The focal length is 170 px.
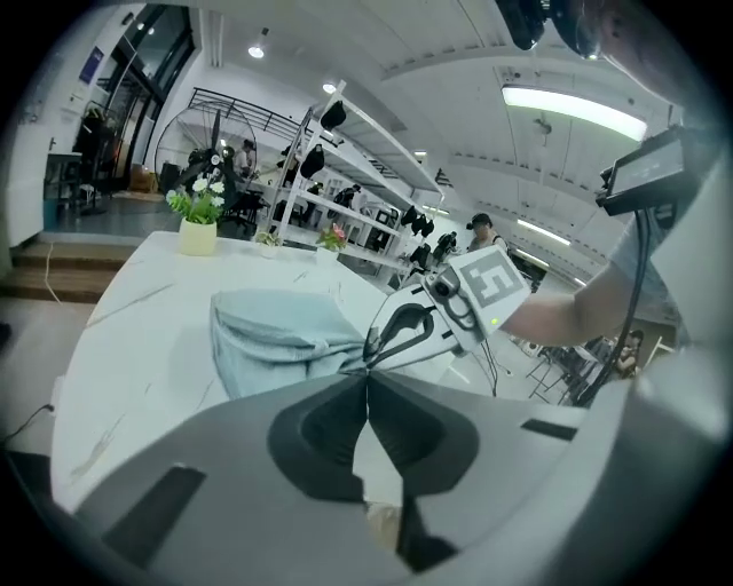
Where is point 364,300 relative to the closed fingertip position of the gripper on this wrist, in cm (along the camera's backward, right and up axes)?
(-39.2, -1.2, 2.0)

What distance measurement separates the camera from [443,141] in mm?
2302

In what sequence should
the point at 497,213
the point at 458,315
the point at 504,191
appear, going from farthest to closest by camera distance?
the point at 497,213, the point at 504,191, the point at 458,315

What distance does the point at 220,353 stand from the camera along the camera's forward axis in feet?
0.53

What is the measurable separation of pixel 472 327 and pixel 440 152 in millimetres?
3531

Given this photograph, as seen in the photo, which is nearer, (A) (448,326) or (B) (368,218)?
(A) (448,326)

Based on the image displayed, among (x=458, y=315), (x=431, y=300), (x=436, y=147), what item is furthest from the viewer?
(x=436, y=147)

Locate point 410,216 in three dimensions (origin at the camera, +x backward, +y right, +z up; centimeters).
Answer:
(-199.6, 54.5, 88.7)

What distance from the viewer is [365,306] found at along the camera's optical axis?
46.7 cm

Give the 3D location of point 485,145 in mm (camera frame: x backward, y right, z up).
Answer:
(-1873, 1821, 2199)

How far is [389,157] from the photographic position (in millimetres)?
1789

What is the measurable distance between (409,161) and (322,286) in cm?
199.2

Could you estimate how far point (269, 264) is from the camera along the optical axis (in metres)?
0.45

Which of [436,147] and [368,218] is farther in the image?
[436,147]

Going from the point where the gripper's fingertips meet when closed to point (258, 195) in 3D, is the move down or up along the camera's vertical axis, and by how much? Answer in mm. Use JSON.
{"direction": "up", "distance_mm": 1385}

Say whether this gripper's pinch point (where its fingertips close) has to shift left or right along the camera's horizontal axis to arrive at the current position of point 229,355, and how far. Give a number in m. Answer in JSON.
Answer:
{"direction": "left", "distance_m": 0.167}

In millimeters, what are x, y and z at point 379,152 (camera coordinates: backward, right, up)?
(-1759, 162, 1640)

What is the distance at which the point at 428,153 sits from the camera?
2380 mm

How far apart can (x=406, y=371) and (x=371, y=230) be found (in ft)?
16.07

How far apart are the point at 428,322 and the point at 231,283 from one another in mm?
367

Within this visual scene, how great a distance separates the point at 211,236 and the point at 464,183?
14.940ft

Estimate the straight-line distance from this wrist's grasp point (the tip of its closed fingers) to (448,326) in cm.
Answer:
11.4

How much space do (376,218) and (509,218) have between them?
13.088 feet

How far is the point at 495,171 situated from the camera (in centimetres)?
211.3

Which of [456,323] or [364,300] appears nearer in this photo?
[456,323]

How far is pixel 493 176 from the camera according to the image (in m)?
2.50

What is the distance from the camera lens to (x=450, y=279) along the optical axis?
17.7 cm
